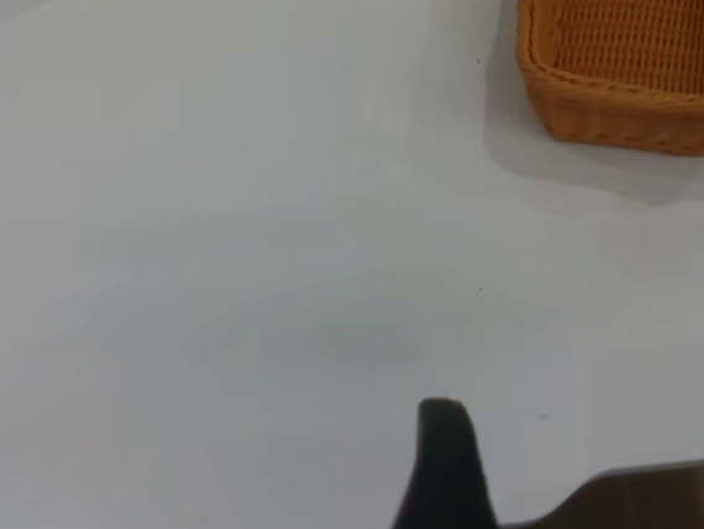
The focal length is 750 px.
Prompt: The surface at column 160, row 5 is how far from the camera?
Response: 0.660 metres

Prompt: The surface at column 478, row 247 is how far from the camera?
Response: 0.538 metres

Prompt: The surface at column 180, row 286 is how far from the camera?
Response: 0.533 metres

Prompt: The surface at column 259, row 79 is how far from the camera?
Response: 0.617 metres

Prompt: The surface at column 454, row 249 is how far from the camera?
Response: 0.538 metres

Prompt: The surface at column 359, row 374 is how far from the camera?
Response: 0.498 metres

